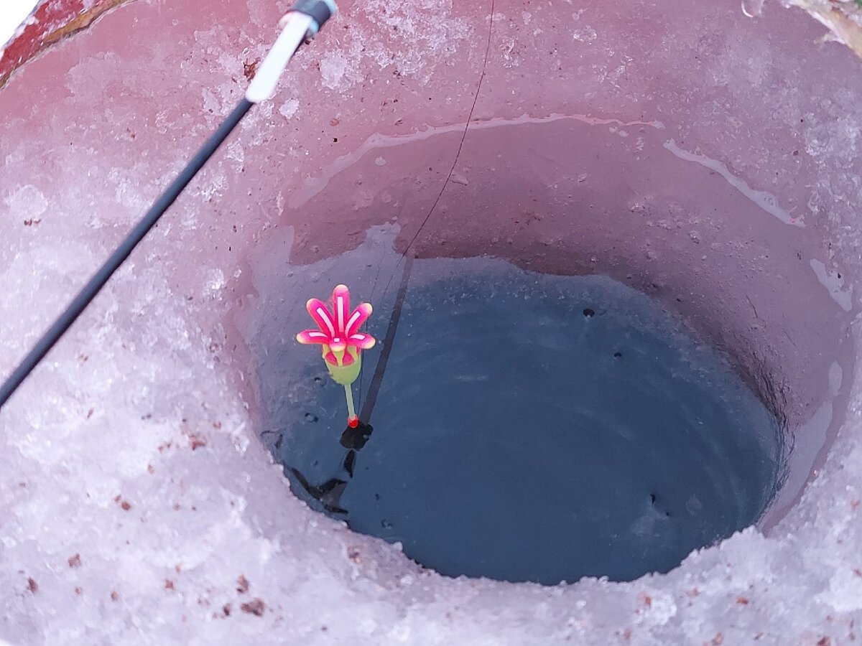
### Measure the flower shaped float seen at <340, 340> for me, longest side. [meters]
Based on the photo, the length of the flower shaped float seen at <340, 340> is estimated at 0.037 m.

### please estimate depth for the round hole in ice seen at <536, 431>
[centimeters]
The round hole in ice seen at <536, 431> has a depth from the camera of 36.2 cm.

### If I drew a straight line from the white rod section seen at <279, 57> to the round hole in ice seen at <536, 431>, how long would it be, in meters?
A string stretched from the white rod section seen at <279, 57> to the round hole in ice seen at <536, 431> would measure 0.177 m.

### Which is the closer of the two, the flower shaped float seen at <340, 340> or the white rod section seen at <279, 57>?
Checking the flower shaped float seen at <340, 340> against the white rod section seen at <279, 57>, the one with less depth is the white rod section.

